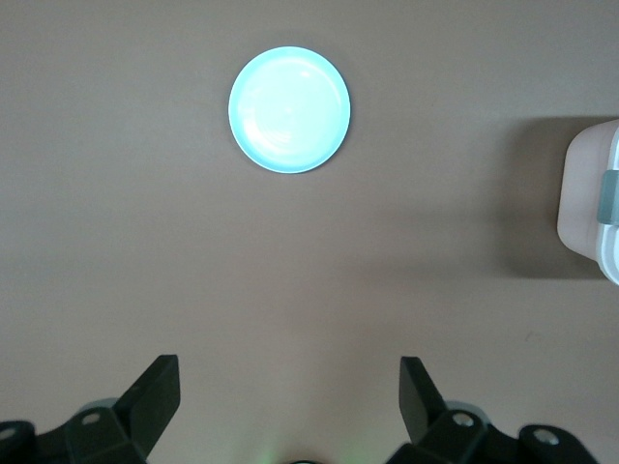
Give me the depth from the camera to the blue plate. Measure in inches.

about 22.9in

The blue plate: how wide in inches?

about 7.4in

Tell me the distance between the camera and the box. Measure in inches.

about 19.6in

